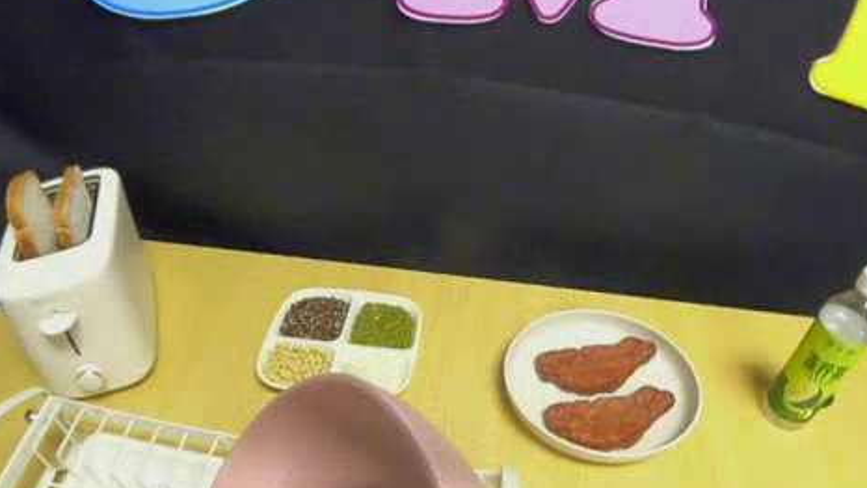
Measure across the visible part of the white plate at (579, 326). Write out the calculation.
True size ≈ 19.6 cm
Edge pixels: (505, 386), (698, 386)
Size in the image = 698 - 505 = 193 px
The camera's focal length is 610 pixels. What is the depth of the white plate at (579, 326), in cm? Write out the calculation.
Distance = focal length * true size / size in the image = 610 * 19.6 / 193 = 61.9 cm
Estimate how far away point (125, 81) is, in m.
0.575
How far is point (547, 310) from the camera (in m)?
0.681
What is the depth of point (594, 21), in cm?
58.8
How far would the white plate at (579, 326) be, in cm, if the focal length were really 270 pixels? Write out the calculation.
Distance = focal length * true size / size in the image = 270 * 19.6 / 193 = 27.4 cm
